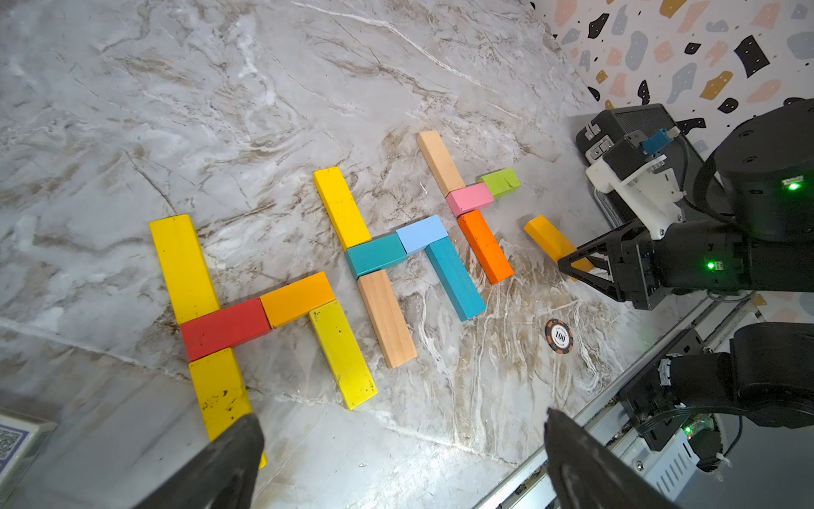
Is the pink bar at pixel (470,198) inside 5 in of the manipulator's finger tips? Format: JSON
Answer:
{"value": false}
